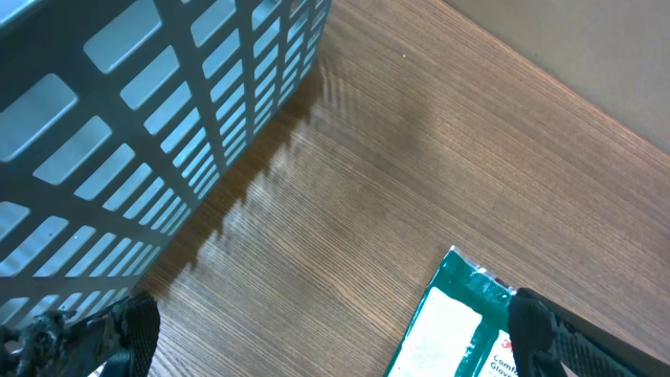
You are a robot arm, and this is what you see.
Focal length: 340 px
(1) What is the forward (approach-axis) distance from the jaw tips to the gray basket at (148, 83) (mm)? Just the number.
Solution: 58
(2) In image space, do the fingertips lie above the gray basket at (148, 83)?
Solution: no
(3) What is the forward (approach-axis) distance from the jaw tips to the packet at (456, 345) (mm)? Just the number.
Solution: 151
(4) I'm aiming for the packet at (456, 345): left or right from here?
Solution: right
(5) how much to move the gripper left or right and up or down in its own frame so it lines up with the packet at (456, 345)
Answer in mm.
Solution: right by 113, down by 199
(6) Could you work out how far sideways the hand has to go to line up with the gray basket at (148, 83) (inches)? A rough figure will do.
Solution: left by 3
